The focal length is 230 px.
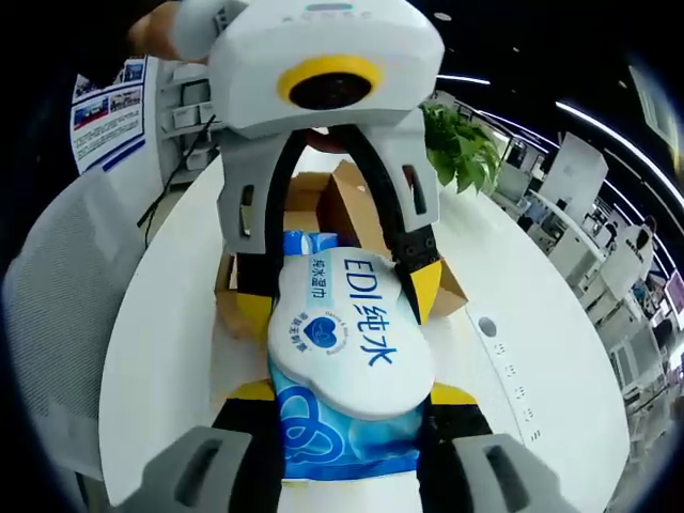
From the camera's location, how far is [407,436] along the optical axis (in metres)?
0.071

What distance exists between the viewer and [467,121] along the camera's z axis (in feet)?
1.377

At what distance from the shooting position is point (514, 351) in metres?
0.300

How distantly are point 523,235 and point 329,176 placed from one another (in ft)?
2.565

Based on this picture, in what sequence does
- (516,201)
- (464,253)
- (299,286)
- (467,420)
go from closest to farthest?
(467,420)
(299,286)
(464,253)
(516,201)

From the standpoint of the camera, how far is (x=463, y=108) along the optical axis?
177.06 inches

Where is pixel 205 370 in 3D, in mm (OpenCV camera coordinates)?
(-164, 106, 198)

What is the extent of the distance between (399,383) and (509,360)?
33.1 centimetres

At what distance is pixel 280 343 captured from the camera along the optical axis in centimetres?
8.6

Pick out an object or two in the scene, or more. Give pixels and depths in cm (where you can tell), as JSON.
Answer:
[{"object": "grey mesh chair", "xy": [64, 332]}, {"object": "leafy green plant", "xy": [463, 149], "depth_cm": 38.8}]

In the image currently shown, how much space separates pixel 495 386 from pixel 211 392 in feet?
1.203

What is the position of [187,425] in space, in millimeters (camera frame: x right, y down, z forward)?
(-171, 156, 147)

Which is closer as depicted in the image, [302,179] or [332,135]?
[332,135]

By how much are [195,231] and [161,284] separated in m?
0.137

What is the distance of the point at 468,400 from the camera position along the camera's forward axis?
0.246ft

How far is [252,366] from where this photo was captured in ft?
0.719

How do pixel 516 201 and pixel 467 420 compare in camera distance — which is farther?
pixel 516 201

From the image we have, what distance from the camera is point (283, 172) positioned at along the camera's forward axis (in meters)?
0.097
